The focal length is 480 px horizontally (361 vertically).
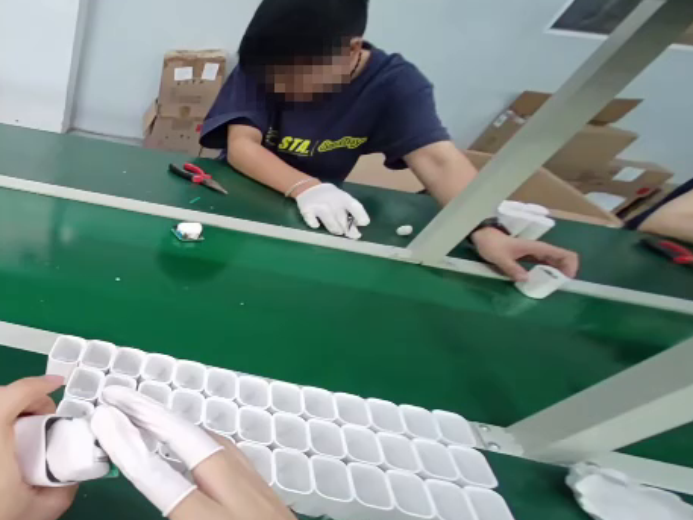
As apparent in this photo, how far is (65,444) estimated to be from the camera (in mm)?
172

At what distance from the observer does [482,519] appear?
0.400 meters

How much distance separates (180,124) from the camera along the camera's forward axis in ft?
9.176

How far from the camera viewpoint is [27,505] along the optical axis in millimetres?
165

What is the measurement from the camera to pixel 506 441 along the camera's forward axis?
22.07 inches

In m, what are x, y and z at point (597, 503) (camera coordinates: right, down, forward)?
(0.191, 0.268, 0.517)

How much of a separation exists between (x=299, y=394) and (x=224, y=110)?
2.960 ft

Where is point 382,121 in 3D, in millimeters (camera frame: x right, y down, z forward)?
(44, -347, 1181)

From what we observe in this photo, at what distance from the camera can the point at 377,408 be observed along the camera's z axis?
468mm

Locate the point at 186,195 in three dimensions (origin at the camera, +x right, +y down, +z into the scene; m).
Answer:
(-0.255, -0.166, 0.897)

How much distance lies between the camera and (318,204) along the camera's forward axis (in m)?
0.937

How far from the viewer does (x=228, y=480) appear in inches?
7.36

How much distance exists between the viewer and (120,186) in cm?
81.6

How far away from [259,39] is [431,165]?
1.382ft
